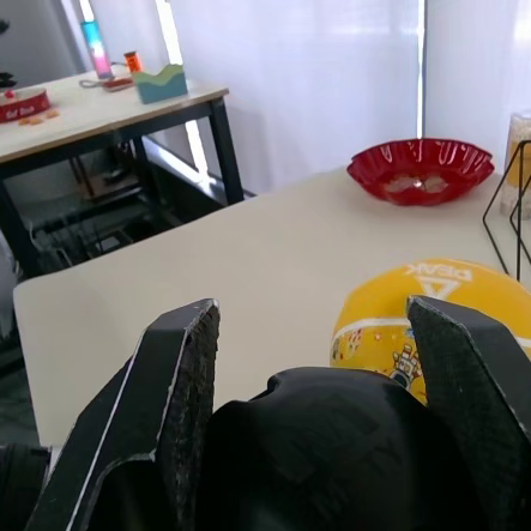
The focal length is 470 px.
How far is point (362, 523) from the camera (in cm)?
6.1
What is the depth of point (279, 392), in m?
0.083
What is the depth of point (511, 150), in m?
0.618
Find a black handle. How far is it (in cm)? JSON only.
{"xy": [326, 469], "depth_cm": 6.7}
